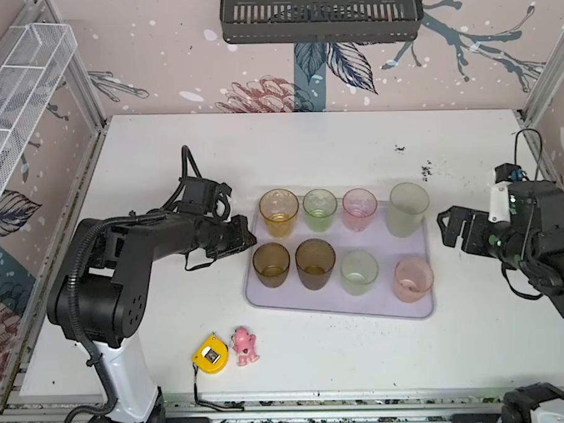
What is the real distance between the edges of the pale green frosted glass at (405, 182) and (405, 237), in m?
0.138
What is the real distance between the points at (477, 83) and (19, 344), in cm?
121.6
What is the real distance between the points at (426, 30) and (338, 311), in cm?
67.3
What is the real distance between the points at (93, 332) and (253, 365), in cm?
40.0
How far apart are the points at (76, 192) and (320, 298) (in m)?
0.668
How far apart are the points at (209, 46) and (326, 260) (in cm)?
59.3
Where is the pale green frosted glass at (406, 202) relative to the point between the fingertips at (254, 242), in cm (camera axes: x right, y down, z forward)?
31.5, -9.3, -5.2
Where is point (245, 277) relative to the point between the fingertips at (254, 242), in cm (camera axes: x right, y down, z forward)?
-1.4, 6.0, -5.8
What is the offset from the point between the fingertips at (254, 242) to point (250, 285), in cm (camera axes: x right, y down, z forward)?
-0.3, 7.4, -6.8
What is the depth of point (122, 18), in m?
1.047
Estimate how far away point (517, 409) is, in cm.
66.4
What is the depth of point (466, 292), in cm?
90.5
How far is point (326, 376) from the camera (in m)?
0.816
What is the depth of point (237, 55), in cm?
112.4
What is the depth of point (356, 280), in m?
0.926
